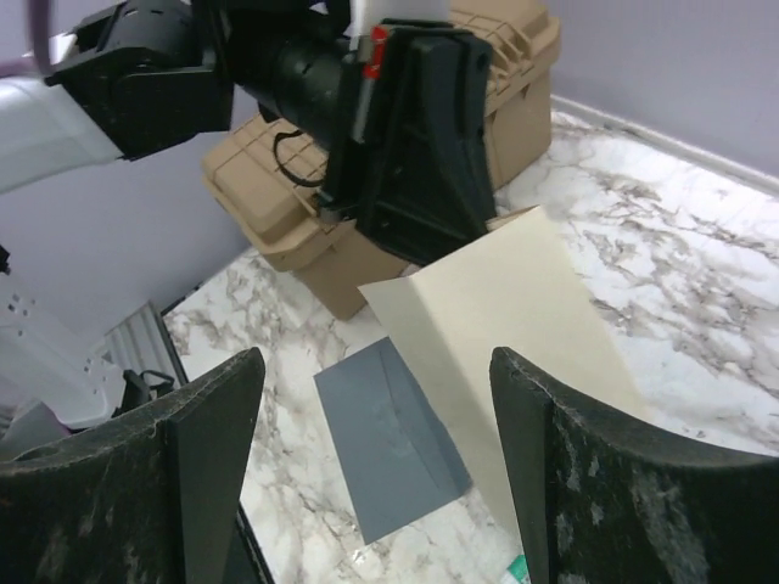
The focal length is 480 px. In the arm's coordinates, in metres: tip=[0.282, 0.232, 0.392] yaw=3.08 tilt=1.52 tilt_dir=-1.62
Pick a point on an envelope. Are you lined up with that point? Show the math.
Envelope: pixel (509, 291)
Going straight down, the gripper lands at: (518, 554)
Offset right in the picture ≈ 0.043 m
Offset up in the picture ≈ 0.051 m
Picture right, in the arm's axes = (cos(yaw), sin(yaw)) = (cos(3.08), sin(3.08)) = (-0.998, 0.062)
Picture up, in the arm's axes = (-sin(yaw), cos(yaw)) = (-0.062, -0.998)
Move = offset right × picture right + offset up × picture up = 0.043 × (-0.998, 0.062) + 0.051 × (-0.062, -0.998) = (-0.046, -0.048) m
New position = tip + move = (0.282, 0.232) + (-0.046, -0.048) = (0.236, 0.184) m
Length of the move = √((-0.046)² + (-0.048)²) = 0.066 m
Lined up (within 0.02 m)? 0.066 ≥ 0.02, so no
